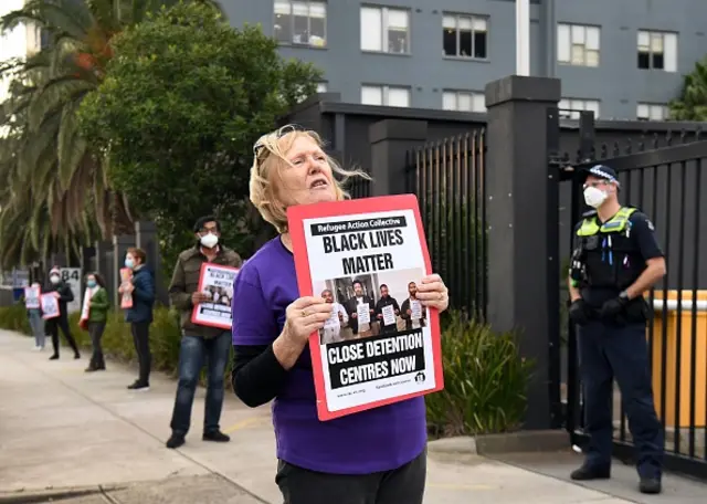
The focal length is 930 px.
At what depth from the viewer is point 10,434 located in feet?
30.4

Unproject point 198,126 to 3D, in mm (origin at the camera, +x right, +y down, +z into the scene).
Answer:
(-2107, -1702, 12562)

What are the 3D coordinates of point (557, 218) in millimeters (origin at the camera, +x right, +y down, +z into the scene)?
(1736, -287, 7883)

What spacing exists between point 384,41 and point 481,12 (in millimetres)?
4332

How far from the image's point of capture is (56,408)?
36.5 feet

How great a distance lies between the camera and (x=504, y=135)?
7.85 m

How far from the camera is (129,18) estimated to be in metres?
18.7

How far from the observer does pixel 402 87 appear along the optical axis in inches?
1369

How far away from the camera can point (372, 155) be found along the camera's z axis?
10164mm

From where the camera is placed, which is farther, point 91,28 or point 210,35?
point 91,28

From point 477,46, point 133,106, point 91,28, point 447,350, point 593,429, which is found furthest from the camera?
point 477,46

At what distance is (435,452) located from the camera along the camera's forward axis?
7281 millimetres

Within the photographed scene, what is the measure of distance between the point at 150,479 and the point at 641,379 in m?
3.65

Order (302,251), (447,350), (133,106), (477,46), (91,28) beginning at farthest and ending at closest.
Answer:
(477,46)
(91,28)
(133,106)
(447,350)
(302,251)

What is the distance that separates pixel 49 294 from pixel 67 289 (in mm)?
474

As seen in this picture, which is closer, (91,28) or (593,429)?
(593,429)

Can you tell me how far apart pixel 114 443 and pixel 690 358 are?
16.8 feet

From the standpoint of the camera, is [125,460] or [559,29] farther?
[559,29]

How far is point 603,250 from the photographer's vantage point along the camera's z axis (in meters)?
6.06

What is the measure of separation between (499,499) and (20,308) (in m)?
29.2

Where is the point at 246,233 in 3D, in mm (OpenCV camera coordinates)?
(-1561, -267, 13547)

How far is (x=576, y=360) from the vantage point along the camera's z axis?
24.8 ft

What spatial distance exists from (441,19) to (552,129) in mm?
28553
